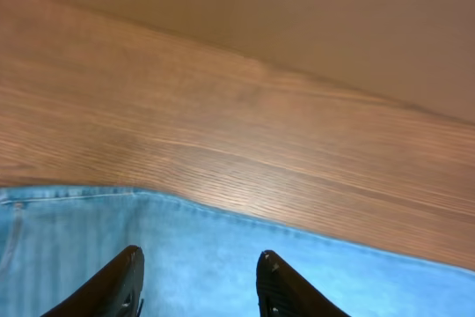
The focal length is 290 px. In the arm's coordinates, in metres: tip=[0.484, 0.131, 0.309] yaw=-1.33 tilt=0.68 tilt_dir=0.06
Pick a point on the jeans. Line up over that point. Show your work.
Jeans: at (17, 242)
Spot straight below the gripper: (167, 228)
Gap right in the picture ≈ -0.195 m
Gap up in the picture ≈ -0.020 m
Picture right, in the arm's axes = (cos(yaw), sin(yaw)) = (cos(-1.33), sin(-1.33)) = (0.238, -0.971)
Picture up, in the arm's axes = (-sin(yaw), cos(yaw)) = (0.971, 0.238)
Move = gap right * picture right + gap up * picture up = -0.195 * (0.238, -0.971) + (-0.020) * (0.971, 0.238) = (-0.066, 0.185) m
Target = tip + move = (0.484, 0.131) + (-0.066, 0.185) = (0.418, 0.316) m
Distance to move = sqrt((-0.066)^2 + 0.185^2) = 0.196 m
Already lined up (within 0.02 m)? 0.196 >= 0.02, so no
